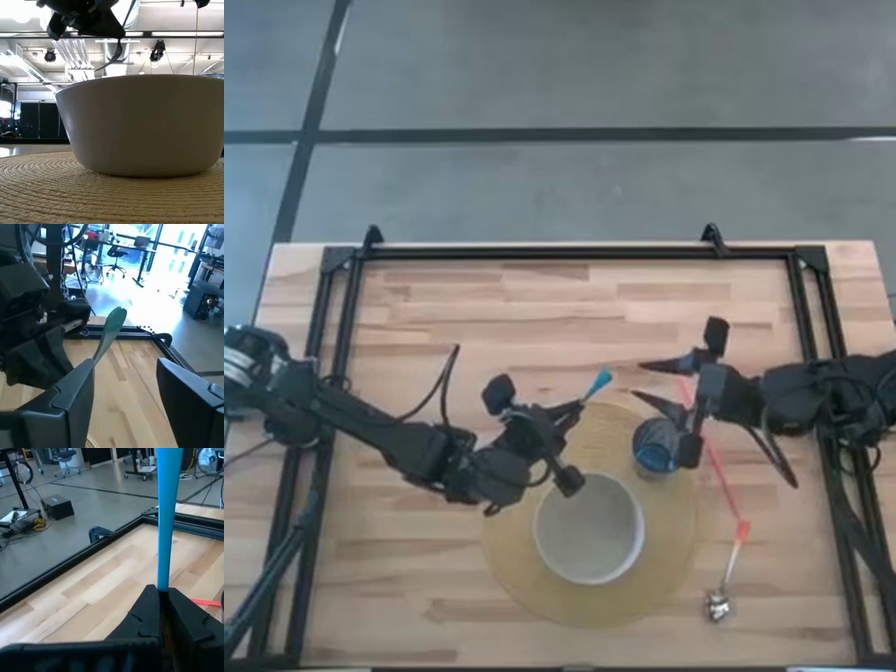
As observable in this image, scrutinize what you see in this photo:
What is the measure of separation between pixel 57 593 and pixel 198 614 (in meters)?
0.428

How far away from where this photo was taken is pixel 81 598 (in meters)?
0.447

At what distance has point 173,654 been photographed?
0.084 m

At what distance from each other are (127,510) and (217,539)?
8.613 feet

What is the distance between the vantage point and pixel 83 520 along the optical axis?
119.59 inches

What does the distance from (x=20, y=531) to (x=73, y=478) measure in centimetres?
260.3

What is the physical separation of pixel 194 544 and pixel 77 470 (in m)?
5.397

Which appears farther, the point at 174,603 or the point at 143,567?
the point at 143,567

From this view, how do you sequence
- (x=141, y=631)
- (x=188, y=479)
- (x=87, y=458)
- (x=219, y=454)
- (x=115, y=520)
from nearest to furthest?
(x=141, y=631), (x=219, y=454), (x=115, y=520), (x=188, y=479), (x=87, y=458)

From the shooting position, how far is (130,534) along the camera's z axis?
631 millimetres

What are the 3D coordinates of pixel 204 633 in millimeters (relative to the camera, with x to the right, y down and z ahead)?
(26, 21, 60)

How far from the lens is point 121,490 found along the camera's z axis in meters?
3.901

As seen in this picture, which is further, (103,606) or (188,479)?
(188,479)

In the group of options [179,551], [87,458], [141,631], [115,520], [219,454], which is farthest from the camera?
[87,458]

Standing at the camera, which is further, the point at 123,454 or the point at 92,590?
the point at 123,454

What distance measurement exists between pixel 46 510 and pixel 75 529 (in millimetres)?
741

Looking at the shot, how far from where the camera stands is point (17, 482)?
123.99 inches

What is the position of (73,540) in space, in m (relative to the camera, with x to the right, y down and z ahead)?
(-0.418, -0.221, 2.596)

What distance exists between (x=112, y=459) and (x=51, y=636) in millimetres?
5755

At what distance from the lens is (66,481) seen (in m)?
5.043

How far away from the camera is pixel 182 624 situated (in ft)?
0.228

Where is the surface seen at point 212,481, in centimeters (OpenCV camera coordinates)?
(161.7, -127.9, 339.5)

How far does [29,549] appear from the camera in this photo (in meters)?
2.604
